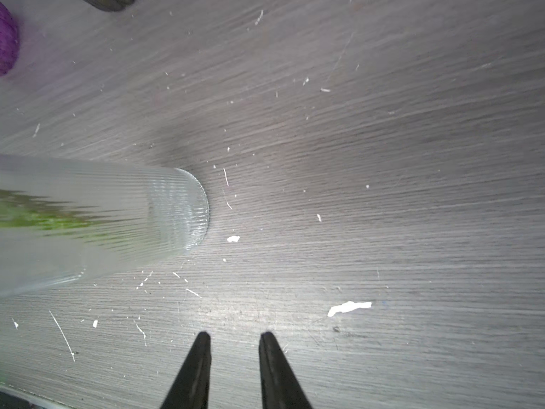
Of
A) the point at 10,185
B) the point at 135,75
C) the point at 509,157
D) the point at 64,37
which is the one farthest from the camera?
the point at 64,37

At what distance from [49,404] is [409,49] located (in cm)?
60.7

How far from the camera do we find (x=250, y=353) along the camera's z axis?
0.229 meters

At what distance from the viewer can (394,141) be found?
19.1cm

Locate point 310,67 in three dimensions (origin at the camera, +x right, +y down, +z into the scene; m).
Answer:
(0.030, -0.107, 0.205)

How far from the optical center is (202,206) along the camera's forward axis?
224 millimetres

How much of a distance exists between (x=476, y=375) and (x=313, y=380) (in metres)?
0.114

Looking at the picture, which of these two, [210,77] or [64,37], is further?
[64,37]

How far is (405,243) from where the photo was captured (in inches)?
7.52

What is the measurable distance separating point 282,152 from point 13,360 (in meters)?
0.555

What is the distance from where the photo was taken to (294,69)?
0.686 ft

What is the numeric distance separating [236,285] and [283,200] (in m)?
0.091

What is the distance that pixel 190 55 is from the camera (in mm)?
236

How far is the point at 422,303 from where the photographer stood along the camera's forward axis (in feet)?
0.621

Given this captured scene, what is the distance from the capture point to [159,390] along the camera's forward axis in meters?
0.262

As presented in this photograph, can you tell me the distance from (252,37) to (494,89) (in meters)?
0.183

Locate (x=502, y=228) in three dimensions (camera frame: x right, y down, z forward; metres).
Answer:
(0.148, 0.015, 0.176)

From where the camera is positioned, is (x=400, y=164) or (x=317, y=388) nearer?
(x=400, y=164)

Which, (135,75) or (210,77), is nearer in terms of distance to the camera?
(210,77)

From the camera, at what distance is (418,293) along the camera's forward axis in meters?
0.190

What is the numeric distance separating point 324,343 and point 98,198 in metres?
0.204

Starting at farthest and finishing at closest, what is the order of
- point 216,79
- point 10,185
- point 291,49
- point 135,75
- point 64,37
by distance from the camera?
point 64,37, point 135,75, point 216,79, point 291,49, point 10,185

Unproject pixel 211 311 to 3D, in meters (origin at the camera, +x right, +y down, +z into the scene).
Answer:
(-0.064, 0.103, 0.239)
